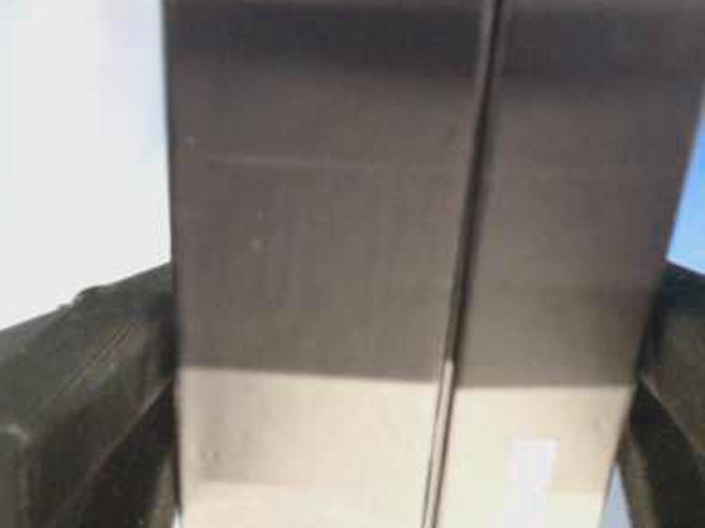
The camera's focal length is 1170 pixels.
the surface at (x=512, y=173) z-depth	107 mm.
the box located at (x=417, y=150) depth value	104 mm.
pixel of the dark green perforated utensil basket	Not in this picture.
